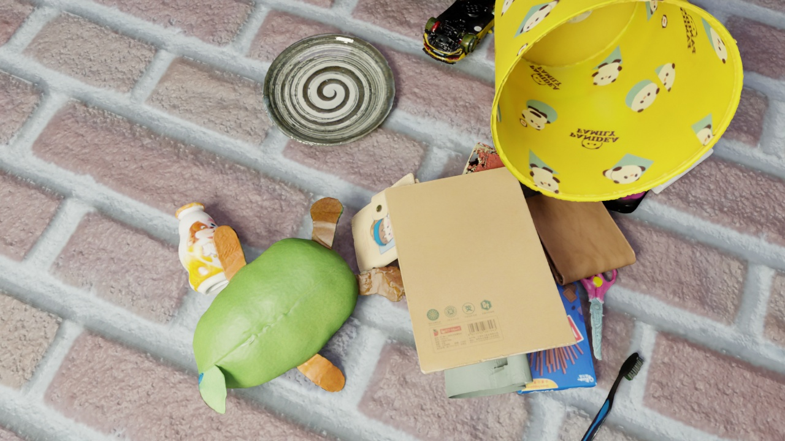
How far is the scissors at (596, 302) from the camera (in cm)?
64.8
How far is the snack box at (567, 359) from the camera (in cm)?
64.7
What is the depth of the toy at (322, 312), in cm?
62.2
